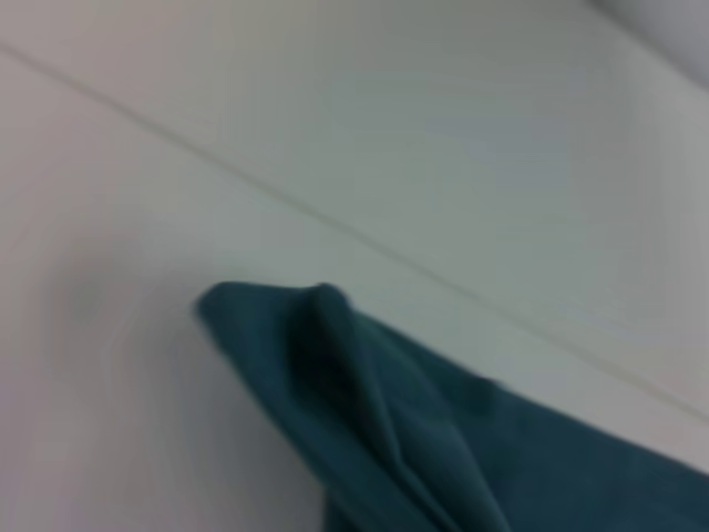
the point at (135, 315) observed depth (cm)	26.5
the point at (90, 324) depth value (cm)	25.3
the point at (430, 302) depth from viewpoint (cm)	36.9
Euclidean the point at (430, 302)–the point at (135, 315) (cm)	16.5
